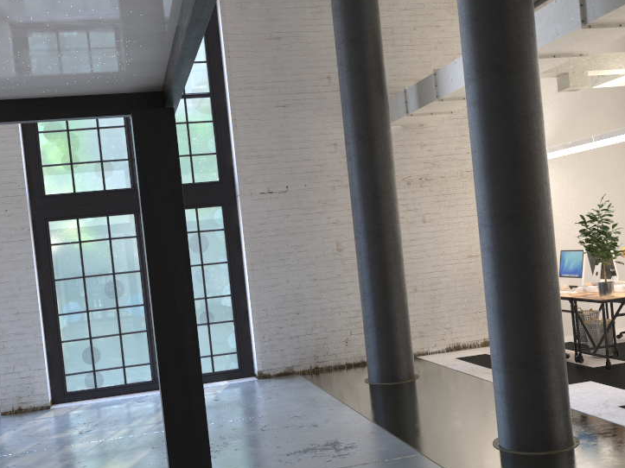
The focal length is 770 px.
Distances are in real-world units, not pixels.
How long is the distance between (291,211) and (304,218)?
187 mm

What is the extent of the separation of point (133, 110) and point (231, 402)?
5785 mm

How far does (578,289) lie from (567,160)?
98.0 inches

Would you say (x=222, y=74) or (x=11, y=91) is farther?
(x=222, y=74)

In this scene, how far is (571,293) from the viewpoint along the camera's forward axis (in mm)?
8624

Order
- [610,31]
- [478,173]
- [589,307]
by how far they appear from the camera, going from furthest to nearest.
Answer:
[589,307] > [610,31] > [478,173]

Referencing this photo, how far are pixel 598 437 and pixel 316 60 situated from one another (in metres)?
5.89

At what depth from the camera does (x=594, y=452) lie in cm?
526

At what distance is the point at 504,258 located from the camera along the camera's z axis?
542 cm

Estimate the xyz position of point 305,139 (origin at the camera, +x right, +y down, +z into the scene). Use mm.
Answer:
(-88, -1185, 9669)

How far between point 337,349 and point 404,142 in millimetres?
2811

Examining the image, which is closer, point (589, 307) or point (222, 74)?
point (222, 74)

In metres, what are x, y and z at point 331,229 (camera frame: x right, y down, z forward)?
(0.24, -0.06, 9.72)

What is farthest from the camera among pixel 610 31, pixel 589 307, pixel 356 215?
pixel 589 307

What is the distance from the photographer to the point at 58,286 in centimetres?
919

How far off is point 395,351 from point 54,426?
3688 millimetres

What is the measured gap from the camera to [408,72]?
1003 cm

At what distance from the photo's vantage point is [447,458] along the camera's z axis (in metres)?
5.42

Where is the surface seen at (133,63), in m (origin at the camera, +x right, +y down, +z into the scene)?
(-0.58, -0.56, 2.52)

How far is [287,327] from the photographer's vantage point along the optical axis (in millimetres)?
9532

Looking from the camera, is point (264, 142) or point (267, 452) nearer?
point (267, 452)

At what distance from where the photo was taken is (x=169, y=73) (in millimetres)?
2556

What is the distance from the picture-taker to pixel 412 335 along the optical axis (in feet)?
32.6
